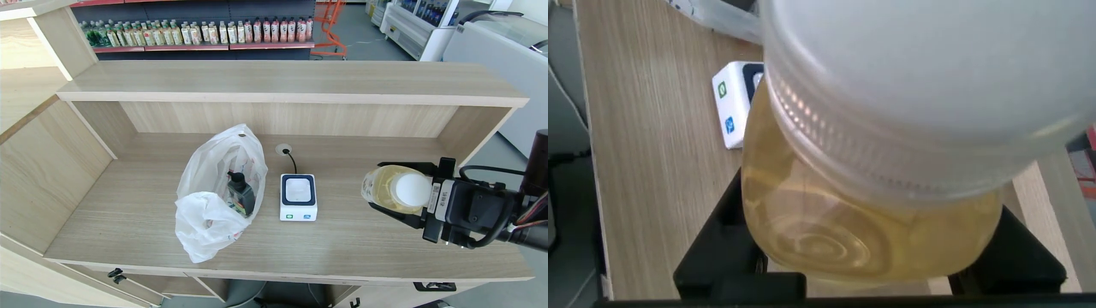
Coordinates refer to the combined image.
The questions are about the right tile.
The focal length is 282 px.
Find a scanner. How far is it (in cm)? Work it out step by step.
Location: (736, 102)
Endpoints: (722, 131), (742, 61)
Size in pixels = √((742 - 722)² + (131 - 61)²) = 73 px
Physical size ≈ 8.9 cm
Distance from the camera = focal length × physical size / size in pixels = 282 × 8.9 / 73 = 34.4 cm
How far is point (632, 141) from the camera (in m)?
0.29
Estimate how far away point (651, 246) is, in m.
0.28
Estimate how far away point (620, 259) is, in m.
0.26
